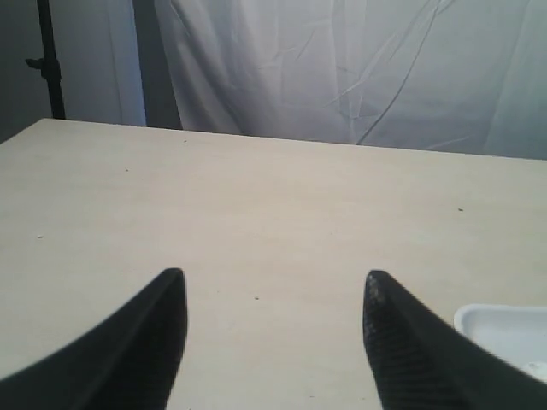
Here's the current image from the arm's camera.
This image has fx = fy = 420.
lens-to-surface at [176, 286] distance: 10.5 centimeters
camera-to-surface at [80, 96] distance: 87.3 centimeters
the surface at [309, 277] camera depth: 39.9 centimeters
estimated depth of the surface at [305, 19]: 71.2 centimeters
